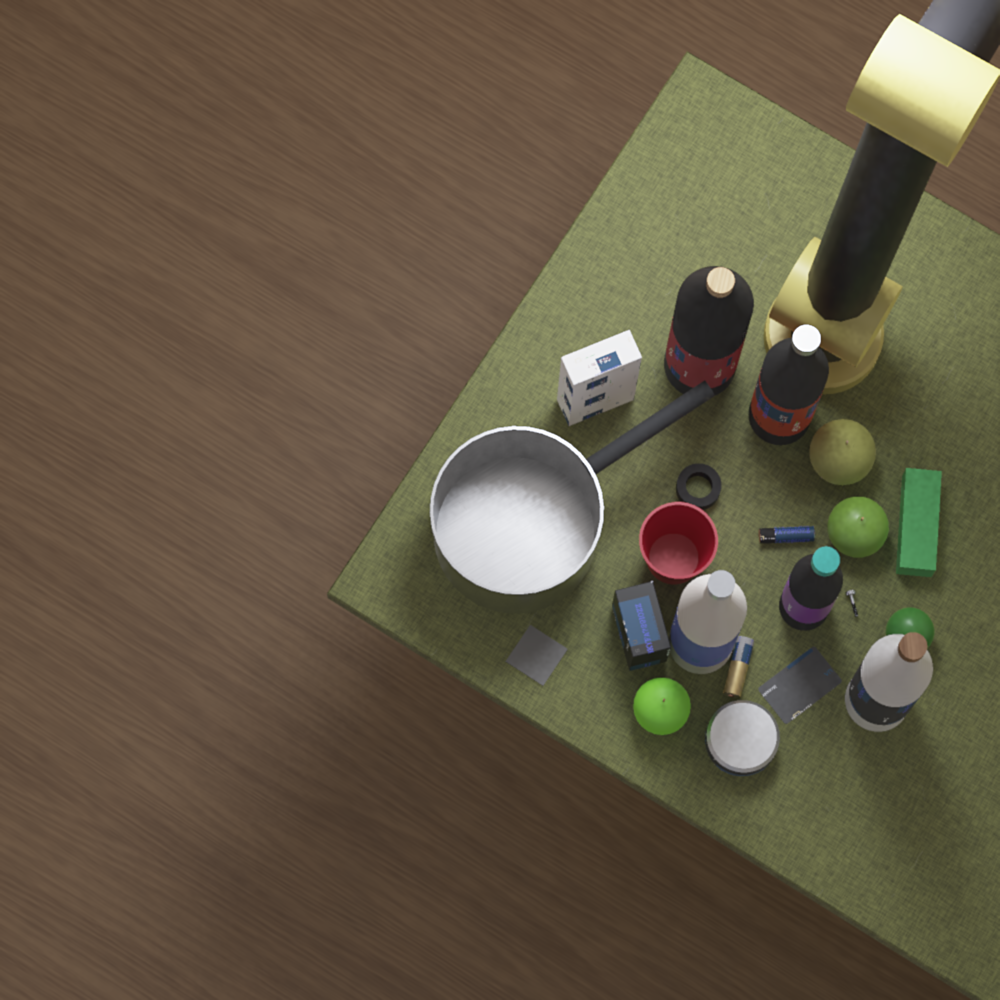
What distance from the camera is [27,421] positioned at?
171.84 inches

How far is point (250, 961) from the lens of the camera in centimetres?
417.4

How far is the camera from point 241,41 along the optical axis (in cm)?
451.6

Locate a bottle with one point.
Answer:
(811, 589)

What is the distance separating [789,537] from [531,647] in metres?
0.333

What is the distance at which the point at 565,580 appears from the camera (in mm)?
3554

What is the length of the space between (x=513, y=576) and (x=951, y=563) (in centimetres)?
52.1

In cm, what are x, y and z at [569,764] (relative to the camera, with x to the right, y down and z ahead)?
(9.5, 36.3, 424.9)

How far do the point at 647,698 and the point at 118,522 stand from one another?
105.0 centimetres

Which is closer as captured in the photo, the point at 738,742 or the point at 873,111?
the point at 873,111

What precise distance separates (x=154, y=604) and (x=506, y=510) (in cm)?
79.6

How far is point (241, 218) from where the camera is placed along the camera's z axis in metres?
4.446

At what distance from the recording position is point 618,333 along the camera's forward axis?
374.7 centimetres

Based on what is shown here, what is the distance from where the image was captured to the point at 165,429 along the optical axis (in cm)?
436.4

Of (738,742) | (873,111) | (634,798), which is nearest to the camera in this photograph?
(873,111)

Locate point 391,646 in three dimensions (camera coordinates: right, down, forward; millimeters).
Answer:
(-150, 203, 4288)

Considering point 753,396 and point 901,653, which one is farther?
point 753,396

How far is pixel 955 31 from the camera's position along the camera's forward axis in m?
3.128
